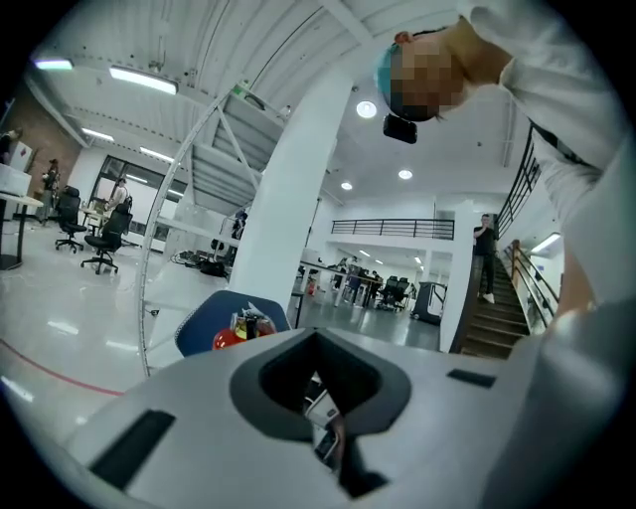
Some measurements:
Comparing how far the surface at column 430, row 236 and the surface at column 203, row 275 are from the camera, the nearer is the surface at column 203, row 275.
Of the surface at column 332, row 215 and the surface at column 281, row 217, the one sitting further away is the surface at column 332, row 215.
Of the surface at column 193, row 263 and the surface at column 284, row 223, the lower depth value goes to the surface at column 284, row 223.
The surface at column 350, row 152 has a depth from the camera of 4.74 m.
